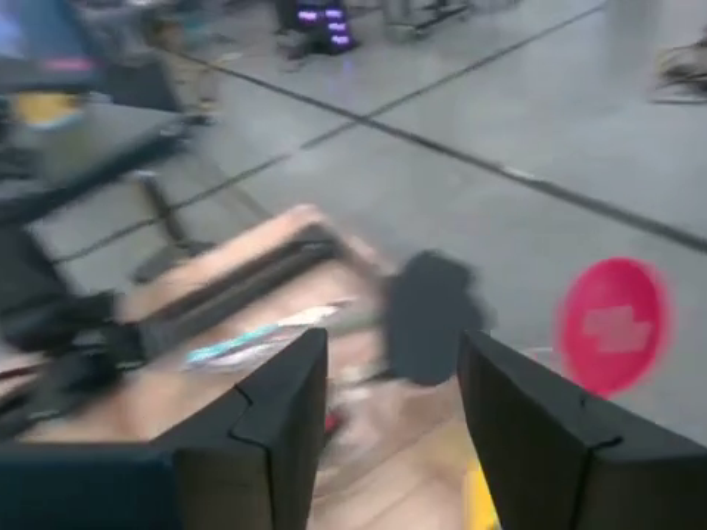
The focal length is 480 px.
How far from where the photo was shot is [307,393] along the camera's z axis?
81 mm

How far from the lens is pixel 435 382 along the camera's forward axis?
0.40 metres

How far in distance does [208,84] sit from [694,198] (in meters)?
4.21

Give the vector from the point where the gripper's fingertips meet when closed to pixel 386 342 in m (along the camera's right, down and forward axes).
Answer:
(0.022, 0.055, 0.347)

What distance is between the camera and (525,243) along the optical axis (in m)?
2.04

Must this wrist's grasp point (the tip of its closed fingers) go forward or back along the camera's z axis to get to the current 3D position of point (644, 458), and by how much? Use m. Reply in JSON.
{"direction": "back", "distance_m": 0.059}

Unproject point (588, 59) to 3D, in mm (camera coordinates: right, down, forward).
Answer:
(1664, -1458, 3390)

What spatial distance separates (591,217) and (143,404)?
2015mm

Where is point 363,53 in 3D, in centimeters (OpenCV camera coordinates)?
(8.8, -202.2, 457.4)

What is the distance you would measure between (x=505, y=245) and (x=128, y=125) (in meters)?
1.57

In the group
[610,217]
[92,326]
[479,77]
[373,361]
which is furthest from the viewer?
[479,77]

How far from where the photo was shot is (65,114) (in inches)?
42.71

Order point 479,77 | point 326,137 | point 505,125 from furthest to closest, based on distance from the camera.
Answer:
point 479,77 > point 326,137 > point 505,125

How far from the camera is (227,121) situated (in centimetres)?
388.0

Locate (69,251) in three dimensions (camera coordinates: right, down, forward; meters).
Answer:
(-1.560, -0.078, 2.599)

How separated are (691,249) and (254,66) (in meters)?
4.31

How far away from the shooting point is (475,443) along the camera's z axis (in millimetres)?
94

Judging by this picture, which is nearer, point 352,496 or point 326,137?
point 352,496

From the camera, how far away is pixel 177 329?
2.080 feet

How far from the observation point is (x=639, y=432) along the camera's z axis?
61 mm

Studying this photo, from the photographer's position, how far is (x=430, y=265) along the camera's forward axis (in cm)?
45.1

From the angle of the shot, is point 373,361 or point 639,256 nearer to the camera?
point 373,361

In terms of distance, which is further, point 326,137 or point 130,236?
point 326,137

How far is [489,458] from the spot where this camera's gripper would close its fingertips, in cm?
3.1

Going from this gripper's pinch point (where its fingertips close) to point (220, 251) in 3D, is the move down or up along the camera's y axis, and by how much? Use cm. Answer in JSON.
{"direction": "up", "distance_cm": 4.2}

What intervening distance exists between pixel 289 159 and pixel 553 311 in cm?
197.9

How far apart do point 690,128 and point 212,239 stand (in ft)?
8.31
